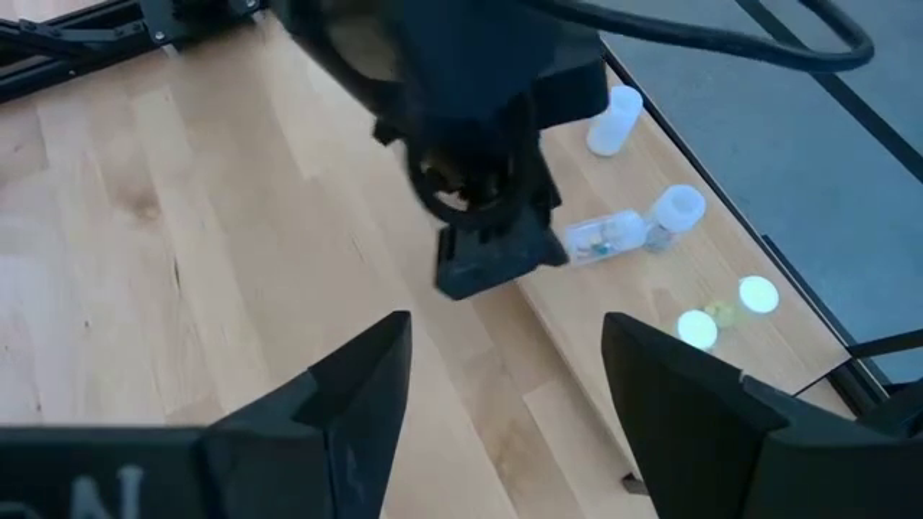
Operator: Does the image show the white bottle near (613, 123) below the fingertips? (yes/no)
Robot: no
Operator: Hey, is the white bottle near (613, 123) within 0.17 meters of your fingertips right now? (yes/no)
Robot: no
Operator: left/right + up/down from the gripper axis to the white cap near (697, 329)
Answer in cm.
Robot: right 15.0 centimeters and down 9.8 centimeters
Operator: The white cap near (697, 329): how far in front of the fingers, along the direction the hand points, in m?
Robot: 0.177 meters
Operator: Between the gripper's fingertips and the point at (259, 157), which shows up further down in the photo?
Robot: the gripper's fingertips
